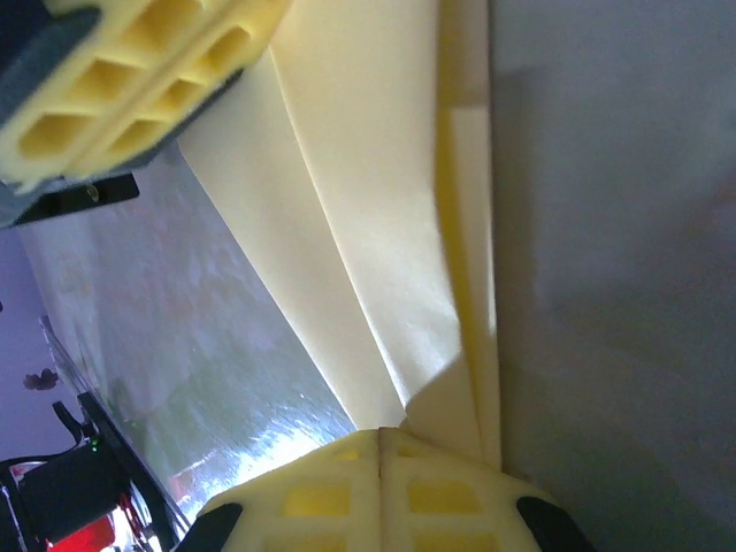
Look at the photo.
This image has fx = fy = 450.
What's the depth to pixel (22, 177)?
approximately 66 millimeters
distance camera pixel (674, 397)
approximately 51 millimeters
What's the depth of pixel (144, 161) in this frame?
approximately 96 millimeters
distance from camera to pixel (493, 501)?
approximately 63 millimeters
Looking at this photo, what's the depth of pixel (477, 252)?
approximately 65 millimeters
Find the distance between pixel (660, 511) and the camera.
approximately 56 millimeters
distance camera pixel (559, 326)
approximately 59 millimeters
